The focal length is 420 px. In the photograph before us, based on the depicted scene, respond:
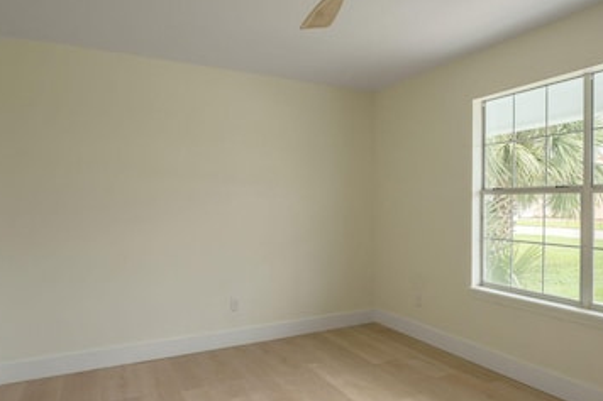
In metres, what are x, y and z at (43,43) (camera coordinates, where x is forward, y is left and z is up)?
(3.74, 1.92, 1.22)

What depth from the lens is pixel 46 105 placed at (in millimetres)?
3747

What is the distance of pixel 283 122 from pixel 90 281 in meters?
2.21

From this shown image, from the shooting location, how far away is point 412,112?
415cm

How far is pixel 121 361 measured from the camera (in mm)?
3848

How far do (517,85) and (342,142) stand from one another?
2081 mm

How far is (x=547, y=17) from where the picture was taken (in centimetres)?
259

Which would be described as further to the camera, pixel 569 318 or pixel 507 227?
pixel 507 227

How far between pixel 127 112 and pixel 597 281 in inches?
154

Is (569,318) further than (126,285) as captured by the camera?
No

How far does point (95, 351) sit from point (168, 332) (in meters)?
0.54

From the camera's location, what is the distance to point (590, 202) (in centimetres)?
250

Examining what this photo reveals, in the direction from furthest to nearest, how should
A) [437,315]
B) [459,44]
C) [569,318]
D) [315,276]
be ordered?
[315,276] → [437,315] → [459,44] → [569,318]

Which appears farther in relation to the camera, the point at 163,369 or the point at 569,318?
the point at 163,369

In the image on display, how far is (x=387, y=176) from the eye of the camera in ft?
15.0

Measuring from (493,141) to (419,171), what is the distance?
0.87m

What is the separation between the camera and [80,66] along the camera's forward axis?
3808 millimetres

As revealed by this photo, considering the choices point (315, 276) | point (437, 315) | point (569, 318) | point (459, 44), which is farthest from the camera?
point (315, 276)

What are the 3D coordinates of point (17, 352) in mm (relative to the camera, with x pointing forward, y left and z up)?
(3648, 2081, -1171)

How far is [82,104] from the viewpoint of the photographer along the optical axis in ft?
12.5

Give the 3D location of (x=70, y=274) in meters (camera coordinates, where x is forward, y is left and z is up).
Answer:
(3.78, 1.78, -0.61)

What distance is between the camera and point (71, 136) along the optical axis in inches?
150

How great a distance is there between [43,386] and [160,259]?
1192 millimetres
